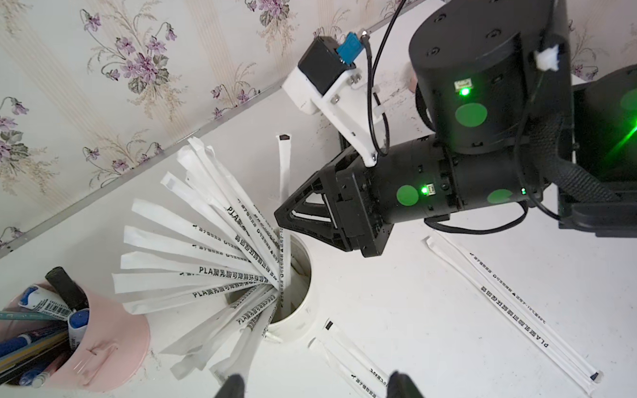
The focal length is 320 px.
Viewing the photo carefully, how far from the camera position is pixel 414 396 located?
0.081 metres

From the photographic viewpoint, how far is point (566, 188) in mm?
171

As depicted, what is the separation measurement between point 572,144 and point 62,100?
56.3 centimetres

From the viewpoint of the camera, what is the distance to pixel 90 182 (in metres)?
0.531

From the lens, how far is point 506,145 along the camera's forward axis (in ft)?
0.589

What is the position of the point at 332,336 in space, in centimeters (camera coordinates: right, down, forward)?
(1.7, 15.9, 39.3)

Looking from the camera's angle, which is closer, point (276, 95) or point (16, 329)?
point (16, 329)

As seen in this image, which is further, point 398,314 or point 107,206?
point 107,206

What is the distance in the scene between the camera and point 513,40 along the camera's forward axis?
5.77 inches

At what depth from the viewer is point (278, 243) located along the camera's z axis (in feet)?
1.145

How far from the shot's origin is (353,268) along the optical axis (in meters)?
0.436

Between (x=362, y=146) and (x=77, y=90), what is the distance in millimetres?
430

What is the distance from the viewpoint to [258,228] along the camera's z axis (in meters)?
0.328

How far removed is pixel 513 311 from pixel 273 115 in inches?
18.19

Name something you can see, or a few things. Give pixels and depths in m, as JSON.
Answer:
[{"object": "straws", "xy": [192, 262], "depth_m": 0.300}]

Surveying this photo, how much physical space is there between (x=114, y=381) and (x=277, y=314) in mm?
197

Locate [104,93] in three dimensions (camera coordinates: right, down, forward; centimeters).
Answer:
(-30.6, -14.0, 47.2)

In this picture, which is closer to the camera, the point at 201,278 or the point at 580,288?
the point at 201,278
